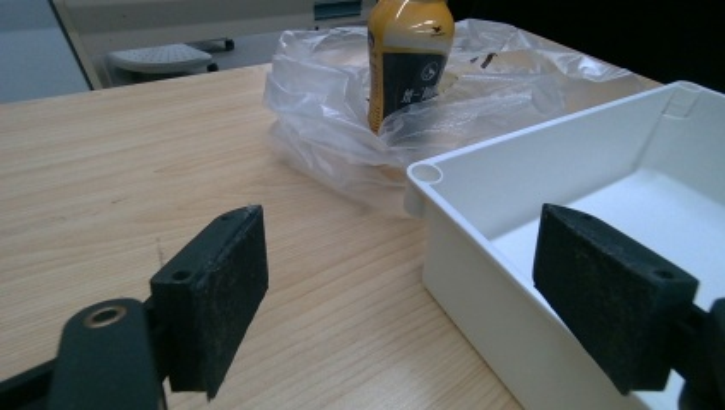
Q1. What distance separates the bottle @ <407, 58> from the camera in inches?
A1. Around 9.4 inches

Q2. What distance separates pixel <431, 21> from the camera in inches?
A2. Around 9.0 inches

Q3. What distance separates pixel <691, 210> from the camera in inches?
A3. Around 12.2 inches

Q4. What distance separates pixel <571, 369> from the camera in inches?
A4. Around 5.7 inches

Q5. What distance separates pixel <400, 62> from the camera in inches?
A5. Around 9.5 inches

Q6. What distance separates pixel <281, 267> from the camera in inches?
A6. Around 9.7 inches

